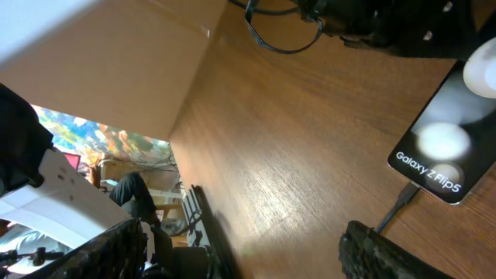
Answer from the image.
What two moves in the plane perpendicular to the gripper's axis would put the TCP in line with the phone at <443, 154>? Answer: 17.6 centimeters right, 3.4 centimeters down
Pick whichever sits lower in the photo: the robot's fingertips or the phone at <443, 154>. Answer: the robot's fingertips
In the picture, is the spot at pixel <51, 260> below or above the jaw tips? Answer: below
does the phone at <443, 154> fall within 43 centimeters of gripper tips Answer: yes
